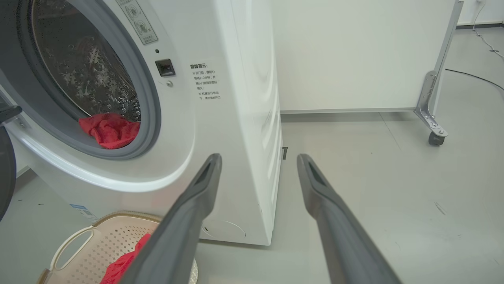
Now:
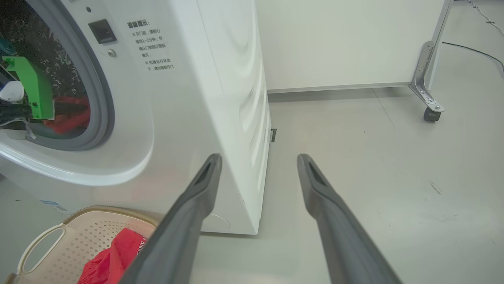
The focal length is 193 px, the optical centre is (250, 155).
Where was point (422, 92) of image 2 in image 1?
[426, 117]
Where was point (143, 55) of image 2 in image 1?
[198, 88]
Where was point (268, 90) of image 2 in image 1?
[281, 111]
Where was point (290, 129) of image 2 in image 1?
[301, 148]
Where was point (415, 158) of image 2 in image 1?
[420, 179]
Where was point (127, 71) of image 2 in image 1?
[179, 98]
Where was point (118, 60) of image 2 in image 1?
[174, 89]
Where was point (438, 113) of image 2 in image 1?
[442, 138]
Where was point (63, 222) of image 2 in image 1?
[93, 225]
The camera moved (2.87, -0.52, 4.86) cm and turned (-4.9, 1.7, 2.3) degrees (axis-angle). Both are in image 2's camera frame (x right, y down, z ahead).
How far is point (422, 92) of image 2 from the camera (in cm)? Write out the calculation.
Match in image 1: (426, 117)
Lens distortion: too large to triangulate
Depth ≈ 73.0 cm
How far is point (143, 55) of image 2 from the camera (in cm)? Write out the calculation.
Match in image 1: (198, 88)
Lens distortion: small
With the camera's turn undone = (198, 88) rotated by (4.9, -1.7, -2.3) degrees = (187, 71)
Disparity in x = 187 - 143 = 44 px
Pixels from centre = 187 - 250 = -63 px
Depth = (focal length * move right - pixels from centre * move ahead) / disparity = (193 * 2.87 - (-63) * 4.86) / 44 = (553.91 - (-306.18)) / 44 = 860.09 / 44 = 19.5 cm
